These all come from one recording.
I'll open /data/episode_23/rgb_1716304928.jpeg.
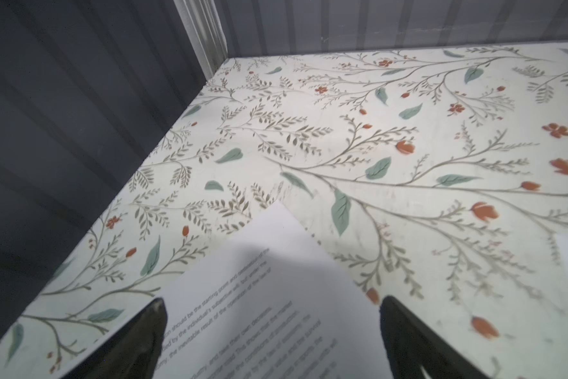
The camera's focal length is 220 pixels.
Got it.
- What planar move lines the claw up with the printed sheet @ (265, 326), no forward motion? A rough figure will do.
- Left by 4 mm, down by 52 mm.
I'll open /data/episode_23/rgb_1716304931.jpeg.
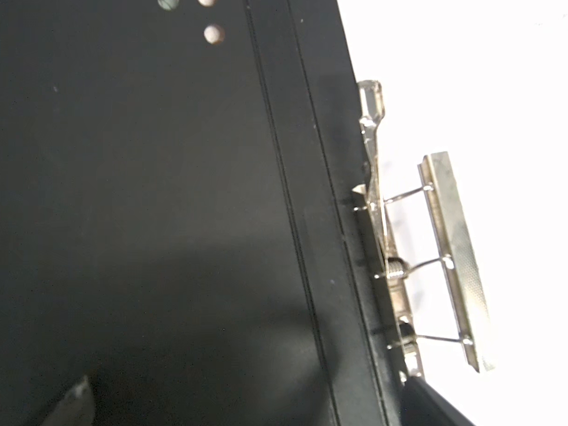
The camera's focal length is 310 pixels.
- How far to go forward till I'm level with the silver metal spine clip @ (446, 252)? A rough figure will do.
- 25 mm.
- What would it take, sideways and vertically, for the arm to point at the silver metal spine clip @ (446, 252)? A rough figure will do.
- Right by 67 mm, up by 32 mm.
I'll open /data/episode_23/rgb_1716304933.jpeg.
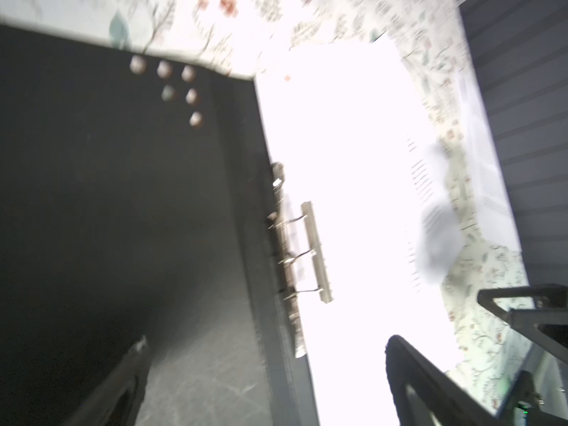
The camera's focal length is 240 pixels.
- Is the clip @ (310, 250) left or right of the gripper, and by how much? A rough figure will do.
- Right by 31 mm.
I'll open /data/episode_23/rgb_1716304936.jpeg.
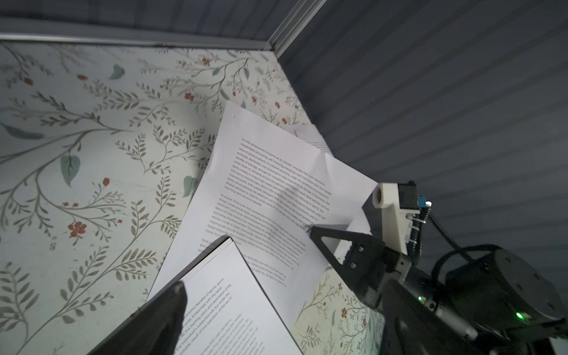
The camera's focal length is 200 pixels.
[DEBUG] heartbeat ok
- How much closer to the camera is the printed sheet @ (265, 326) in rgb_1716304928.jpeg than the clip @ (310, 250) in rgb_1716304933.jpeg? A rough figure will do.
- 26 mm.
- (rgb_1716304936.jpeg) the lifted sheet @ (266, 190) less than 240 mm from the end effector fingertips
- Yes.
